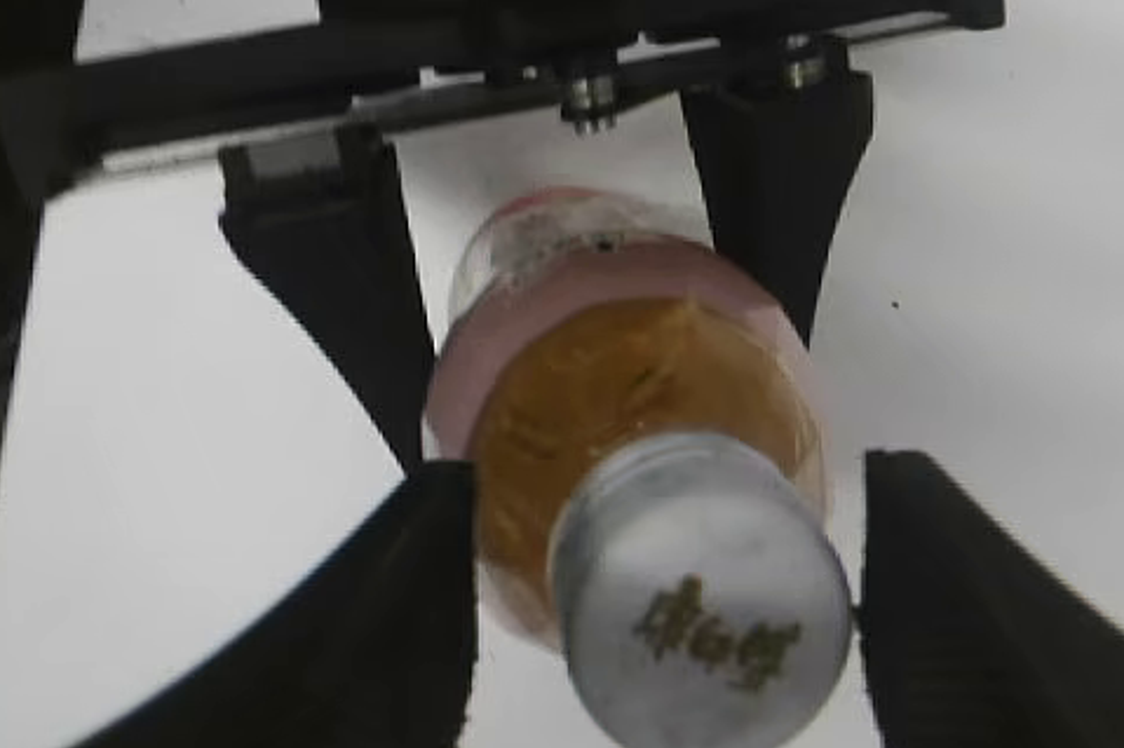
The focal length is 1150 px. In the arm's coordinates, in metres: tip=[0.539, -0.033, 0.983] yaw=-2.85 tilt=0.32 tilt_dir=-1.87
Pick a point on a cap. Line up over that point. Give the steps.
Cap: pixel (700, 631)
Where the gripper would land: (677, 545)
Error right in the image: about -0.002 m
Error up in the image: about 0.001 m
Image right, in the arm's axes = (cos(yaw), sin(yaw)) = (cos(-2.85), sin(-2.85)) = (-0.958, -0.287)
Image up, in the arm's axes = (-sin(yaw), cos(yaw)) = (0.287, -0.958)
Move = error right * image right + error up * image up = -0.002 * (-0.958, -0.287) + 0.001 * (0.287, -0.958) = (0.002, 0.000) m
Goal = tip + move = (0.539, -0.033) + (0.002, 0.000) = (0.541, -0.033) m
Length of the move = sqrt(0.002^2 + 0.000^2) = 0.002 m
Lined up already (within 0.02 m)? 0.002 < 0.02, so yes
